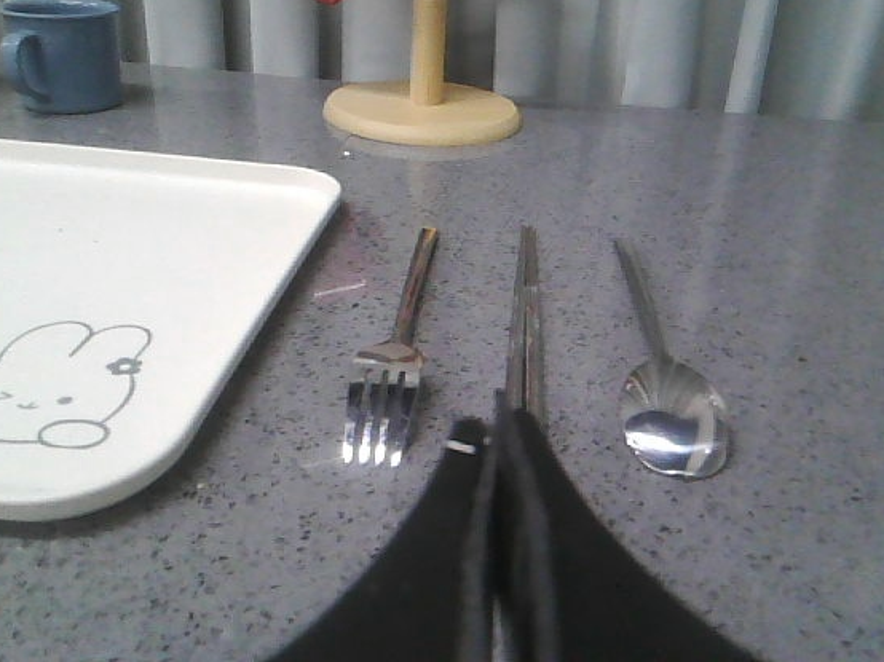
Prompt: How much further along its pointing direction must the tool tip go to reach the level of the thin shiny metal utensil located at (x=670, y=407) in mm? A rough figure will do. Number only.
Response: 136

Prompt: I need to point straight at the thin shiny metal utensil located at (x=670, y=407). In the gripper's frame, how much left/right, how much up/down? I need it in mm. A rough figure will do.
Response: 60 right, 70 down

